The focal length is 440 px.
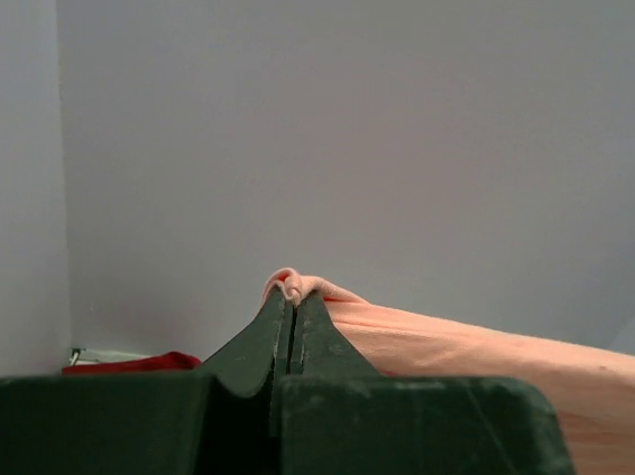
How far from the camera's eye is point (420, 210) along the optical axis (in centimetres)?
78.8

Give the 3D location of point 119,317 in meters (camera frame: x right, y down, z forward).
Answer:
(-0.394, 0.160, 0.867)

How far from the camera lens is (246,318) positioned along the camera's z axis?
0.893m

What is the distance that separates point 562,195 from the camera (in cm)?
78.9

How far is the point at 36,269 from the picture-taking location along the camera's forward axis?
2.213 feet

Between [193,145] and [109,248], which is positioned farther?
[109,248]

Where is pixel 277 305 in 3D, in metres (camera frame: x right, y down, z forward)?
(-0.011, 0.019, 0.121)

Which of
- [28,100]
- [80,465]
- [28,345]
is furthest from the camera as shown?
[28,345]

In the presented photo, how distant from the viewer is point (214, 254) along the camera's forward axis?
809 mm

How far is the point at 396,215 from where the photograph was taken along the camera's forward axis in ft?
2.593

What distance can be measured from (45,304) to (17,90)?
0.358m

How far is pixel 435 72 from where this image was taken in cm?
65.9

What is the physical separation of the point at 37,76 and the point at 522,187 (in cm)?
76.9

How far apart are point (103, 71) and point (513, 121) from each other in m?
0.630

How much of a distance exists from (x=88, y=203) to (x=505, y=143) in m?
0.705

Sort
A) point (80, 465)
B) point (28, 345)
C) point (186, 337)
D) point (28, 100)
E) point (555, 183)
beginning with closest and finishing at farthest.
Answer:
point (80, 465)
point (28, 100)
point (28, 345)
point (555, 183)
point (186, 337)

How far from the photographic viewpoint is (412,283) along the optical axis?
0.877 metres

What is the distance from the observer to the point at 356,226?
2.620 feet

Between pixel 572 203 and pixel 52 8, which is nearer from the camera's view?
pixel 52 8

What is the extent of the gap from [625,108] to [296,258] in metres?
0.604

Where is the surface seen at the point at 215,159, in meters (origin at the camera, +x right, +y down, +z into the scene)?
(-0.164, -0.126, 0.714)

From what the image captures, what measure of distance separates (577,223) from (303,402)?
3.051 feet

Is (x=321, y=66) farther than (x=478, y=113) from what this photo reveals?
No
